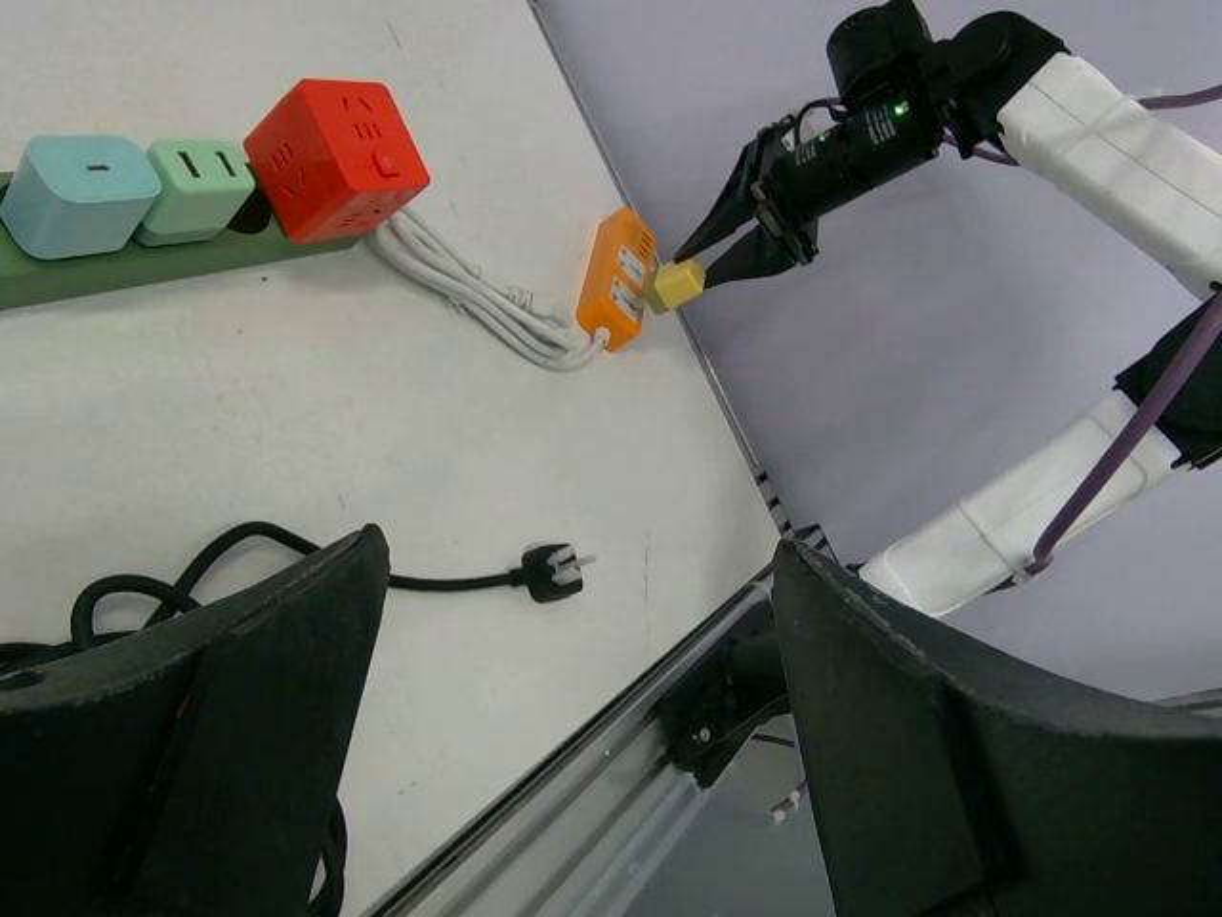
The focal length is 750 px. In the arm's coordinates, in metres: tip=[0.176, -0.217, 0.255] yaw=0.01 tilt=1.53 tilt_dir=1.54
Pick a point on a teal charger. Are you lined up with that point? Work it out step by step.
Teal charger: at (79, 195)
Going straight down, the gripper lands at: (127, 757)
Gap right in the picture ≈ -0.107 m
Gap up in the picture ≈ 0.168 m
Picture right, in the arm's axes = (cos(yaw), sin(yaw)) = (cos(0.01), sin(0.01)) = (1.000, 0.010)
Picture up, in the arm's axes = (-sin(yaw), cos(yaw)) = (-0.010, 1.000)
Move = gap right · picture right + gap up · picture up = -0.107 · (1.000, 0.010) + 0.168 · (-0.010, 1.000) = (-0.109, 0.167) m
New position = tip + move = (0.176, -0.217) + (-0.109, 0.167) = (0.067, -0.050) m
Distance to move = √((-0.109)² + 0.167²) = 0.199 m
Lined up (within 0.02 m)? 0.199 ≥ 0.02, so no
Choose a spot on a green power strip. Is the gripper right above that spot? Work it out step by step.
Green power strip: at (252, 239)
Going straight down, the gripper lands at: (127, 757)
Gap right in the picture ≈ -0.041 m (measured in the arm's xy plane; from this camera angle, the point appears right of the landing spot)
Gap up in the picture ≈ 0.246 m
Picture right, in the arm's axes = (cos(yaw), sin(yaw)) = (cos(0.01), sin(0.01)) = (1.000, 0.010)
Picture up, in the arm's axes = (-sin(yaw), cos(yaw)) = (-0.010, 1.000)
Move = gap right · picture right + gap up · picture up = -0.041 · (1.000, 0.010) + 0.246 · (-0.010, 1.000) = (-0.043, 0.246) m
New position = tip + move = (0.176, -0.217) + (-0.043, 0.246) = (0.133, 0.029) m
Distance to move = √((-0.043)² + 0.246²) = 0.250 m
Lined up (within 0.02 m)? 0.250 ≥ 0.02, so no
